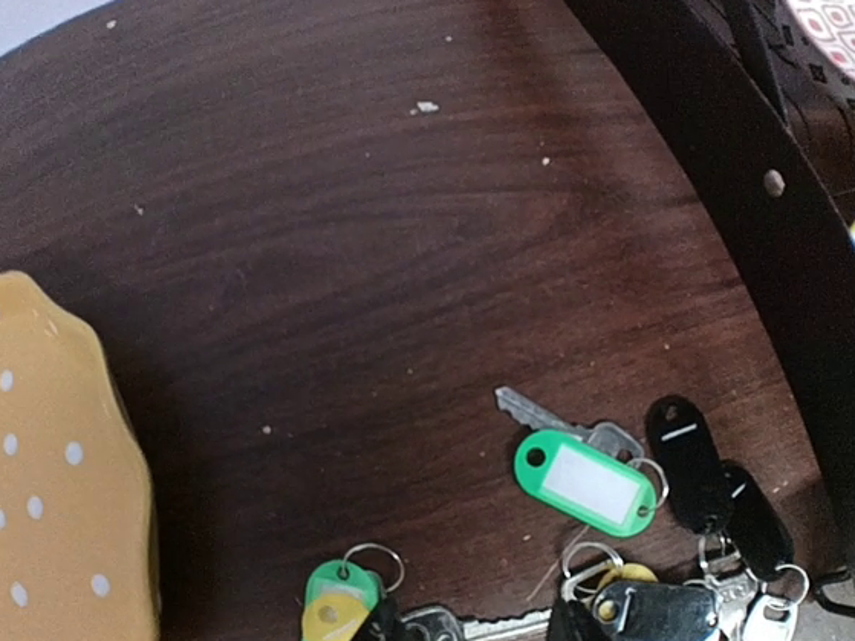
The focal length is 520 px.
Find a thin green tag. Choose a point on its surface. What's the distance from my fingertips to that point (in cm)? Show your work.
Where the fingertips would meet: at (480, 621), depth ≈ 9.3 cm
Thin green tag: at (560, 471), depth ≈ 15.6 cm
Forward = object depth - fingertip depth = 15.6 - 9.3 = 6.3 cm
Right of the fingertips ≈ 2.6 cm
Down from the fingertips ≈ -1.7 cm
Total distance = √(forward² + right² + down²) = √(6.3² + 2.6² + (-1.7)²) = 7.0 cm
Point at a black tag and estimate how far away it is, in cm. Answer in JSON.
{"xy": [679, 438], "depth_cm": 16.4}
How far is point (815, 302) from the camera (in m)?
0.126
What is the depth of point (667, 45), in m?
0.146
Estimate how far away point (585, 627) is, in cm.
7.8
